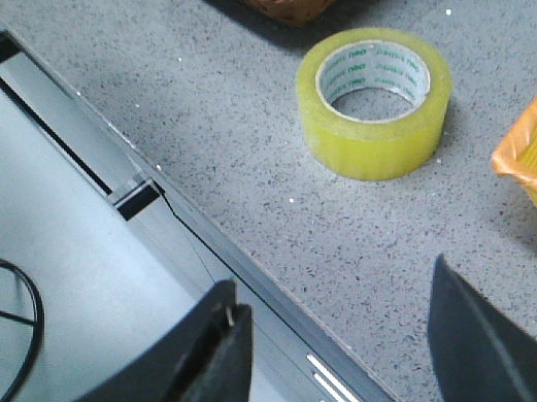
- Suppose the image is mirrored so that its top and bottom trade places. Is the tape then on the left or right side?
- right
- Scanning the image from left to right, would you reach the tape after or before the gripper?
- after
